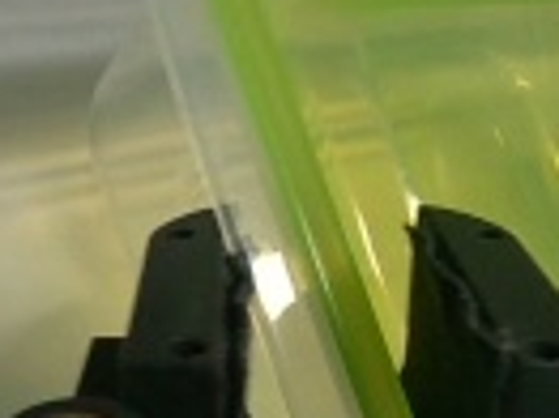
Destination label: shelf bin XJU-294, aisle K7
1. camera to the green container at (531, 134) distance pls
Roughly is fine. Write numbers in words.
Eighteen centimetres.
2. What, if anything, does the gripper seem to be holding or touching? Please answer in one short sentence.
Its fingers are on either side of clear and green plastic edges, but it doesn't clearly have a grip on anything.
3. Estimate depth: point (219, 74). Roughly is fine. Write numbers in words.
Ten centimetres.
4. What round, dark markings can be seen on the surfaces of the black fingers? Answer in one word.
Holes
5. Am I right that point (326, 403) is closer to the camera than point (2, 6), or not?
Yes.
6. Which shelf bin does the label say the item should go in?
Shelf bin XJU-294
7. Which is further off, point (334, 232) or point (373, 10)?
Point (373, 10).
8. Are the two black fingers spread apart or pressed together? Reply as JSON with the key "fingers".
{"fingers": "spread apart"}
